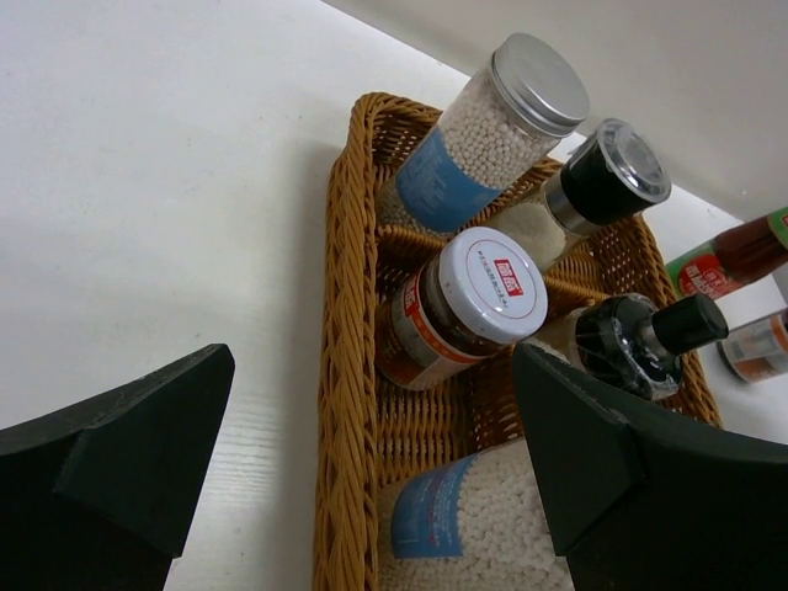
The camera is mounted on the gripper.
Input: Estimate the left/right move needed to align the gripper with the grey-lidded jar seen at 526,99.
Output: 7.3 cm to the right
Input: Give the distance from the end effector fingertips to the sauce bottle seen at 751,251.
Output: 41.7 cm
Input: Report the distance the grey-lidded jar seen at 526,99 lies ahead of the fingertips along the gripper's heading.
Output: 14.1 cm
